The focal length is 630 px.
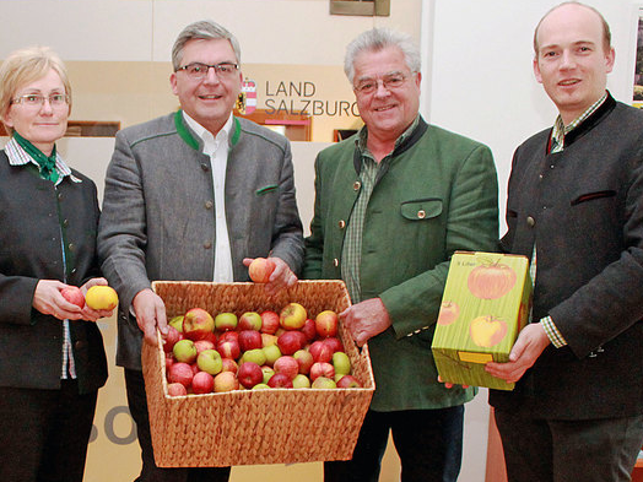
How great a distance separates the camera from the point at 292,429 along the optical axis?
1538 millimetres

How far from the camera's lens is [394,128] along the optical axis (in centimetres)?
185

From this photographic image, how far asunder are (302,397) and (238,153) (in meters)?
0.82

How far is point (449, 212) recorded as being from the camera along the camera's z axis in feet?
5.92

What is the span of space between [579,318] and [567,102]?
55 cm

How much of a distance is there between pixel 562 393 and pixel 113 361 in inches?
81.6

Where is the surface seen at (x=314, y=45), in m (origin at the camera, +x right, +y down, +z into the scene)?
(-0.03, -0.89, 2.86)

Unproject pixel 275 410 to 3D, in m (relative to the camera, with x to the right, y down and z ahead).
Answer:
(-0.11, 0.40, 1.51)

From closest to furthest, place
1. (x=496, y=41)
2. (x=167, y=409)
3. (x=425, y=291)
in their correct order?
1. (x=167, y=409)
2. (x=425, y=291)
3. (x=496, y=41)

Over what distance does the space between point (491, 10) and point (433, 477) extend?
75.7 inches

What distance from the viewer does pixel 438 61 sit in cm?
272

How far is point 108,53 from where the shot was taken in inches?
112

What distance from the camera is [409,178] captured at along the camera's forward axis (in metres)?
1.83

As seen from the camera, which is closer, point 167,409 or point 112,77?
point 167,409

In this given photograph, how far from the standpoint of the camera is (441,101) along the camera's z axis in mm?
2745

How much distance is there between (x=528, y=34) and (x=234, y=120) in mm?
1442

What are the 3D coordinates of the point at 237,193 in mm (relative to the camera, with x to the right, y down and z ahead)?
(-258, -147, 1934)

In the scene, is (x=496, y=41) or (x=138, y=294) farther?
(x=496, y=41)

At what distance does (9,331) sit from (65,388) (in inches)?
9.1

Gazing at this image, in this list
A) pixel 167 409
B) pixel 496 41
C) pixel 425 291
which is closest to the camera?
pixel 167 409

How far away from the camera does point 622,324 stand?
4.79 ft

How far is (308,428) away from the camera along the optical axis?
5.06 ft

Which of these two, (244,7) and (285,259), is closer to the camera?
(285,259)
